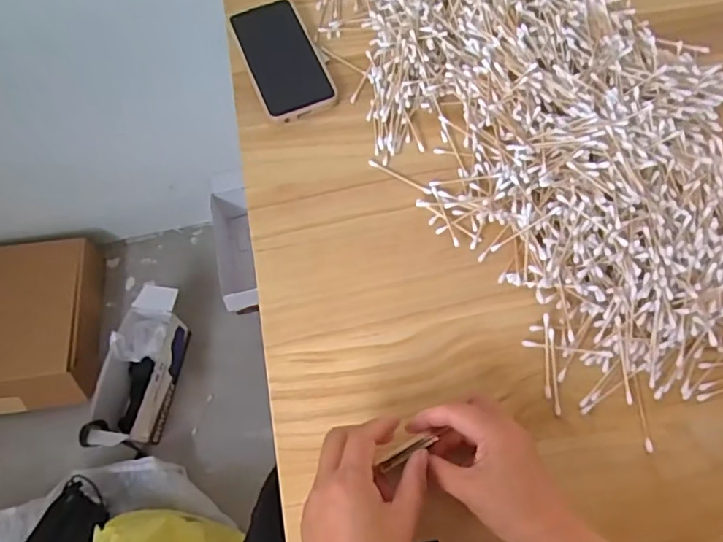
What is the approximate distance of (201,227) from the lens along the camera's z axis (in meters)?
1.176

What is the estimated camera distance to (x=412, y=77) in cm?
59.2

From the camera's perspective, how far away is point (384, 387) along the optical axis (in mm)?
469

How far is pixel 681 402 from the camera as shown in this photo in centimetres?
44.9

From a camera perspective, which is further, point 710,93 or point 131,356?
point 131,356

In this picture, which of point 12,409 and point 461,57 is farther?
point 12,409

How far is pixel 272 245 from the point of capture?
0.528 m

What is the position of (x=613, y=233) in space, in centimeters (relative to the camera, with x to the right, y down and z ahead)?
(21.5, -3.2, 47.4)

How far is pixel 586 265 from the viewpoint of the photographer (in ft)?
1.562

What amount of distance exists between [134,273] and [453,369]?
2.826 feet

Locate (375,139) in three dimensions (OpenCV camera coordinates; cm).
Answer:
(1.4, -13.5, 58.0)

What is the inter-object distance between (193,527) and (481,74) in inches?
27.59

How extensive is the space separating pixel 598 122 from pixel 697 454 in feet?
0.997

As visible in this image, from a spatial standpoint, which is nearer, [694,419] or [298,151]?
[694,419]

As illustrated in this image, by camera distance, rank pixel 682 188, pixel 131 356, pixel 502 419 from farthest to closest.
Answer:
pixel 131 356
pixel 682 188
pixel 502 419

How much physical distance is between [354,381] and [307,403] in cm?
4.3

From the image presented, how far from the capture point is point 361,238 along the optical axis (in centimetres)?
53.6

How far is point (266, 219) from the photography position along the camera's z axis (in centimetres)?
54.0

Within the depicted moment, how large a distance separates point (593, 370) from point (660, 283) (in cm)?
9.1

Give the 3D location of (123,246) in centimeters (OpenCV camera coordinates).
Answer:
(-48.6, -5.0, 115.4)

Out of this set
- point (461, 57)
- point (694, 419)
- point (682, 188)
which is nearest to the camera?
point (694, 419)

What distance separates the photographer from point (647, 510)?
1.363 ft

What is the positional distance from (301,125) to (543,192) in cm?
25.4
